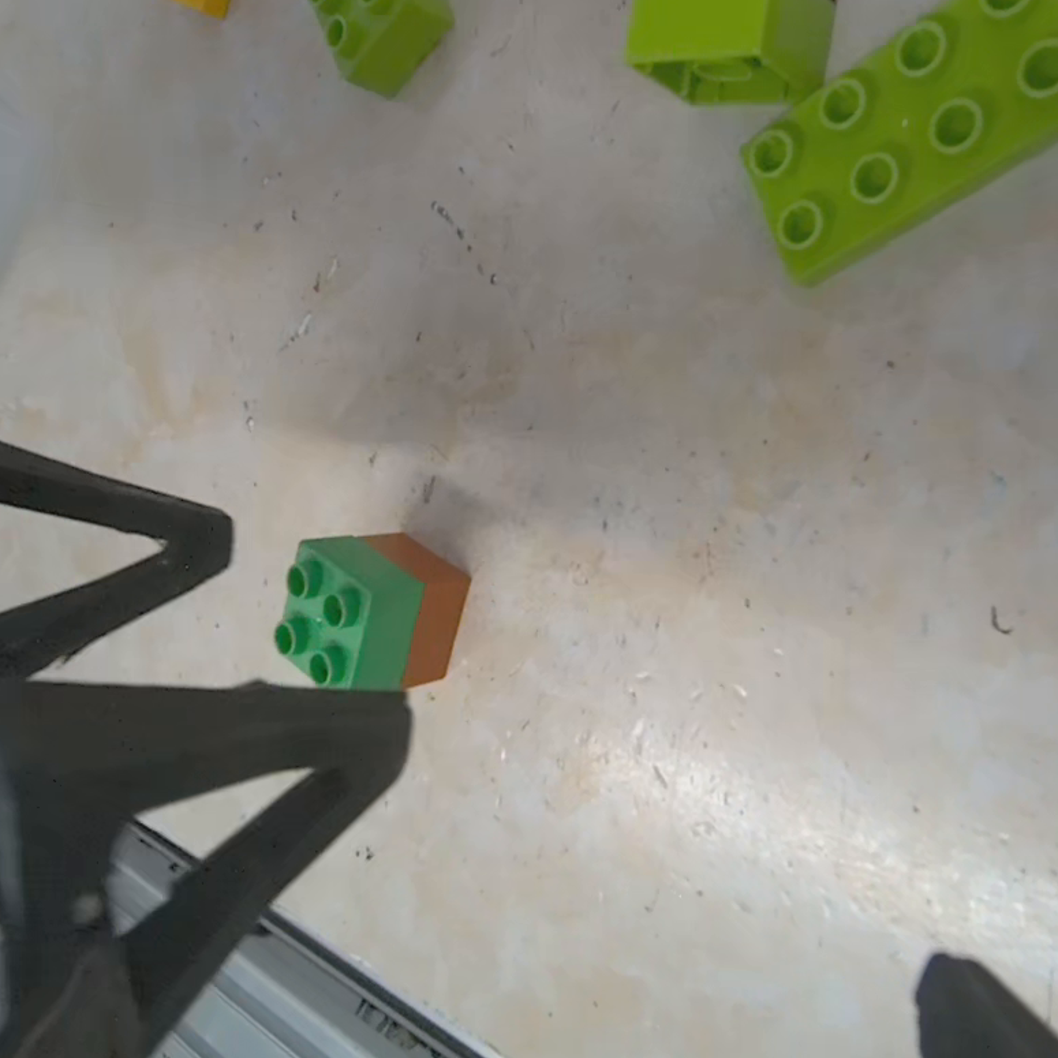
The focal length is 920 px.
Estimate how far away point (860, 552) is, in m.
0.193
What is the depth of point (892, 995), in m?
0.191
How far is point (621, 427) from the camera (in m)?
0.230
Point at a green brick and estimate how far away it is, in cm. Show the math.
Position in the image: (995, 75)
Edge pixels: (880, 47), (967, 194)
Apparent size = √((967 − 880)² + (194 − 47)²) = 171 px
Actual size ≈ 3.2 cm
Distance = focal length × actual size / apparent size = 920 × 3.2 / 171 = 17.2 cm
